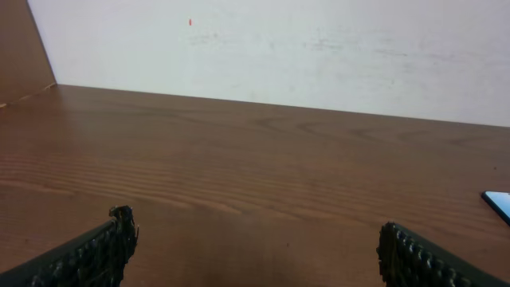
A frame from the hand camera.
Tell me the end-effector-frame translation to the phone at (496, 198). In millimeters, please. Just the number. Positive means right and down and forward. (343, 159, 224)
